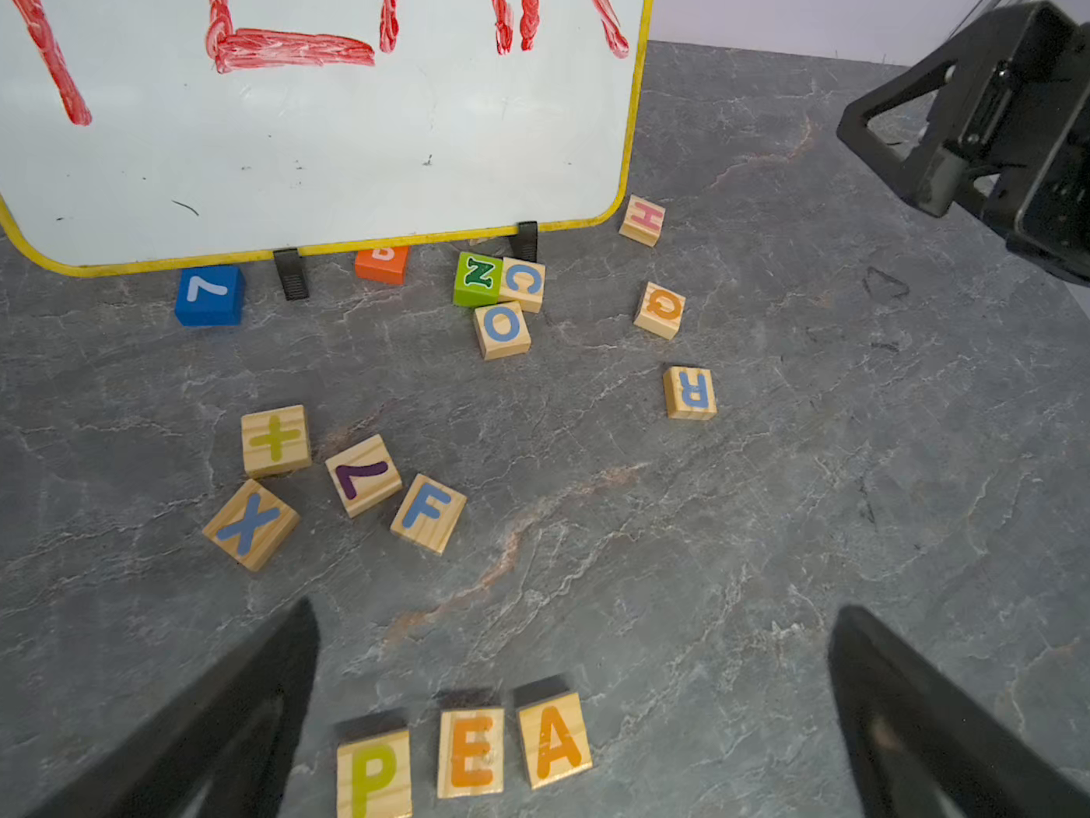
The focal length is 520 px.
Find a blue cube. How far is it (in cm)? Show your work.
Location: (211, 287)
Edges: (208, 267), (210, 325)
Span in the image = √((210 - 208)² + (325 - 267)²) = 58 px
Actual span ≈ 3.3 cm
Depth = focal length × actual span / span in the image = 520 × 3.3 / 58 = 29.6 cm
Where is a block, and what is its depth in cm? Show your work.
Location: (257, 521)
Edges: (226, 504), (278, 546)
Span in the image = √((278 - 226)² + (546 - 504)²) = 67 px
Actual span ≈ 3.2 cm
Depth = focal length × actual span / span in the image = 520 × 3.2 / 67 = 24.8 cm
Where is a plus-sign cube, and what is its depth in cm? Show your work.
Location: (273, 433)
Edges: (270, 410), (280, 473)
Span in the image = √((280 - 270)² + (473 - 410)²) = 64 px
Actual span ≈ 3.2 cm
Depth = focal length × actual span / span in the image = 520 × 3.2 / 64 = 26.0 cm
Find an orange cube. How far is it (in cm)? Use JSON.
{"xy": [376, 265], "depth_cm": 33.7}
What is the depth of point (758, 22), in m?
0.587
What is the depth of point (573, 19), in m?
0.302
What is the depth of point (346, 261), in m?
0.349
